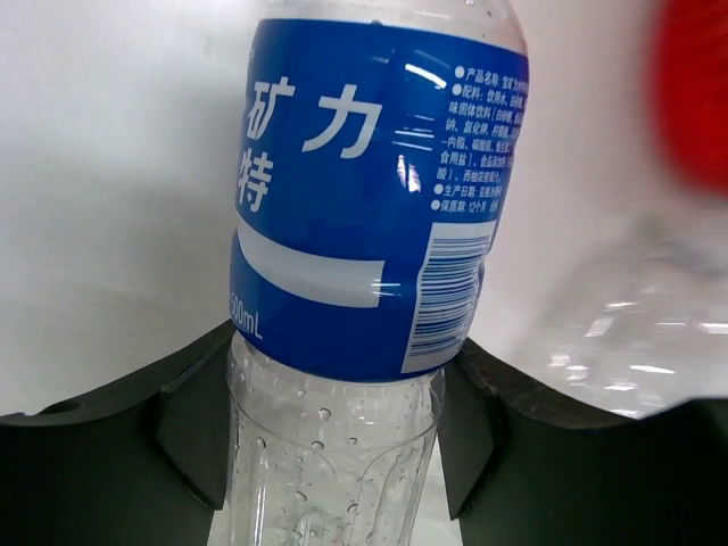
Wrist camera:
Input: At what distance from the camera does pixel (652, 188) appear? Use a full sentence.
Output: Seen from the camera, pixel (652, 188) lies at a depth of 234 millimeters.
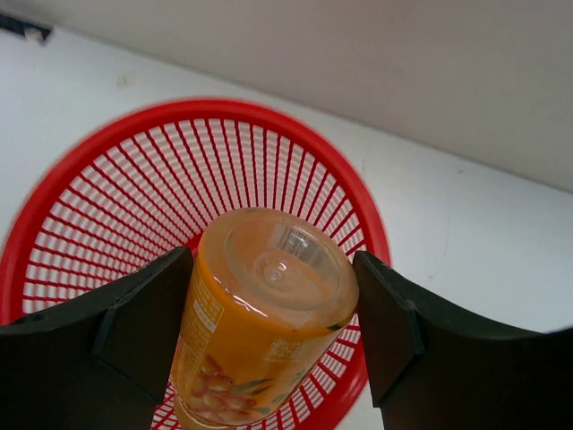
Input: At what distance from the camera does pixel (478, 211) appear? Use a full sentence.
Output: Seen from the camera, pixel (478, 211) lies at a depth of 472 millimeters.
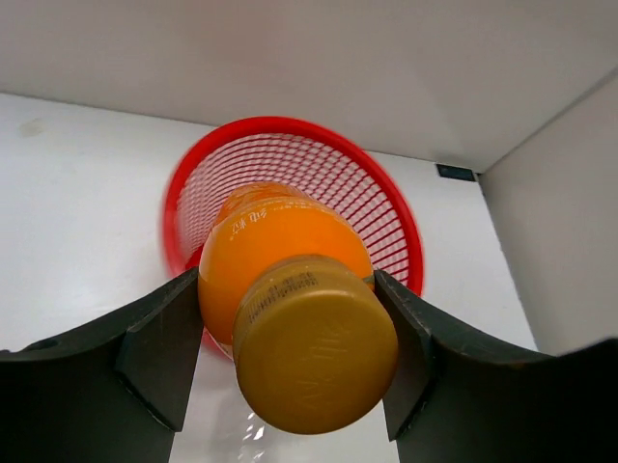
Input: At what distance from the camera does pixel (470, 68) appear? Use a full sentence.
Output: Seen from the camera, pixel (470, 68) lies at a depth of 580 millimeters.
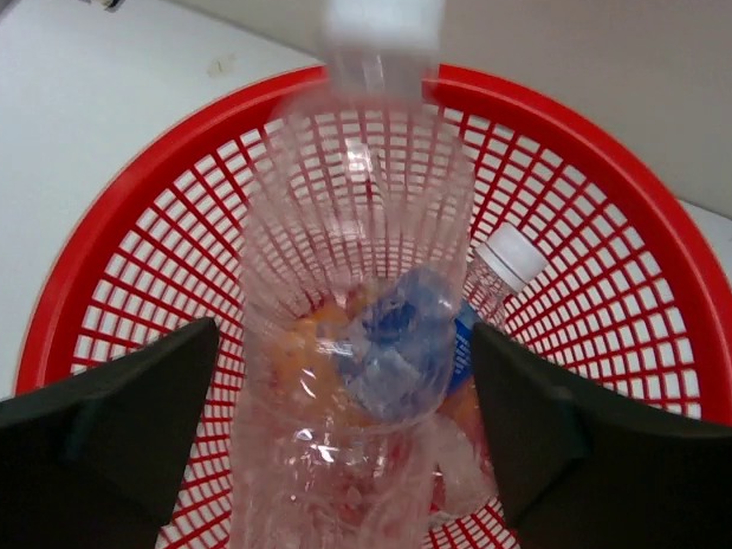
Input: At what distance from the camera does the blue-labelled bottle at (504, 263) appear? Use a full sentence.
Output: Seen from the camera, the blue-labelled bottle at (504, 263) lies at a depth of 239 millimeters.
